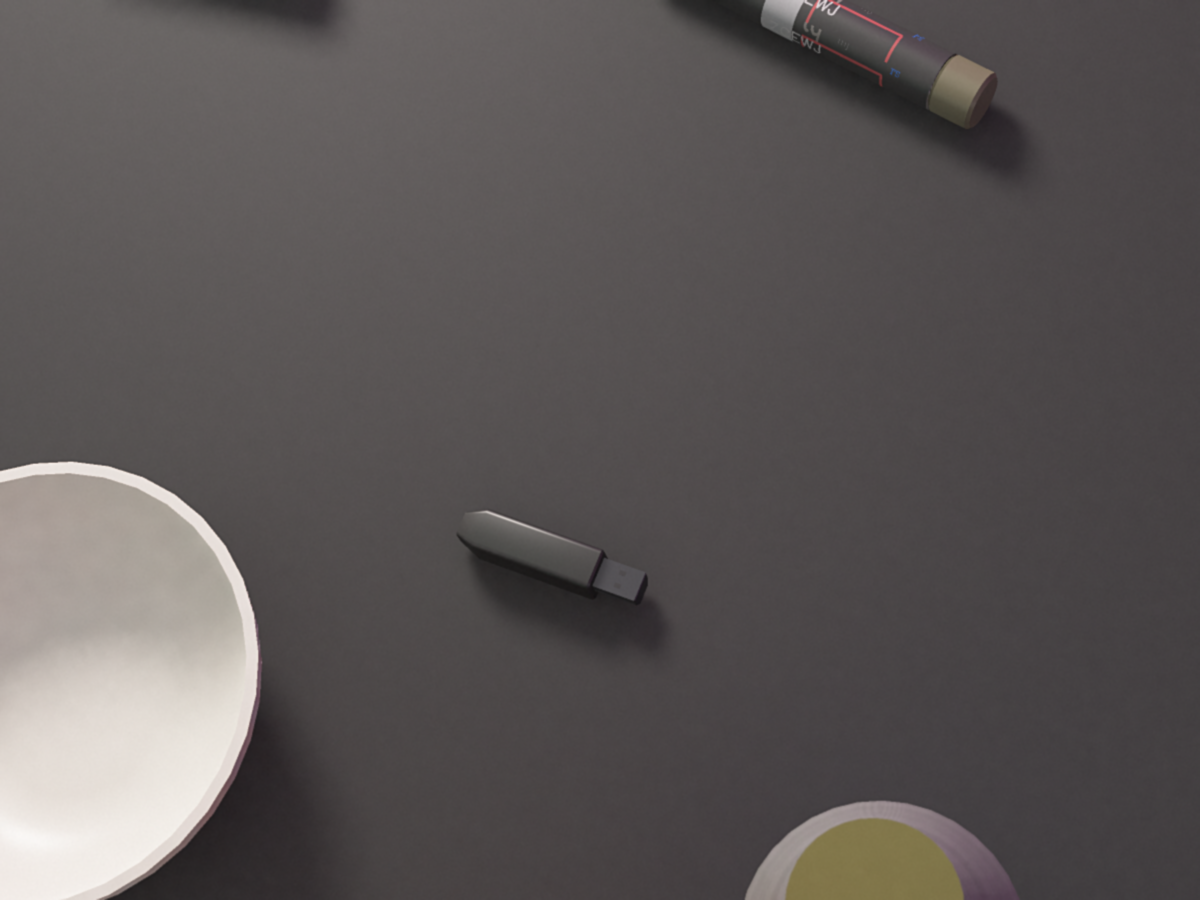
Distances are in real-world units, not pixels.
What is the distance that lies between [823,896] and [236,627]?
0.228 m

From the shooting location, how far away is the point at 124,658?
0.564 meters

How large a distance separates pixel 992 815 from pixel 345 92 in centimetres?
27.5

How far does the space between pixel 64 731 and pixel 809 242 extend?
0.779 feet

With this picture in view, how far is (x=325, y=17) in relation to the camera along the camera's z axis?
62.9 cm

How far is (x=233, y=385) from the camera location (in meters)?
0.592

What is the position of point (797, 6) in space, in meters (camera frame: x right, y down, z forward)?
(0.054, -0.122, 0.588)

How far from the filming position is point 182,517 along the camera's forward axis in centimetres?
54.1

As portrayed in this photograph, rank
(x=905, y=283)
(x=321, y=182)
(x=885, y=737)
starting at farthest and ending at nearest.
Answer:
(x=321, y=182) > (x=905, y=283) > (x=885, y=737)

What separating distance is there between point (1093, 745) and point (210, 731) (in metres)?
0.223

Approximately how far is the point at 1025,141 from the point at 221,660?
0.256 metres

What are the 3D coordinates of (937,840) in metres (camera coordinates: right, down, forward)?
(0.062, 0.072, 0.393)

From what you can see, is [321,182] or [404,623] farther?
[321,182]

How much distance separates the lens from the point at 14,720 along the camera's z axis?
56.2 centimetres

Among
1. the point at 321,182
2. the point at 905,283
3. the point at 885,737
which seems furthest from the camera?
the point at 321,182

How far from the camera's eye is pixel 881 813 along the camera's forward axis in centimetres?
40.3

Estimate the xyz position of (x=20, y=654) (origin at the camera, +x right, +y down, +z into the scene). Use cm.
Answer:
(-15.4, 5.4, 56.9)

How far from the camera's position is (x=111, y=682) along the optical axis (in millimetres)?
562

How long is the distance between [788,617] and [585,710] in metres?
0.057

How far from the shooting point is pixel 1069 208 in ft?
1.878

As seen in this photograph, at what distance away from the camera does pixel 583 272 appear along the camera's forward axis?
0.587m
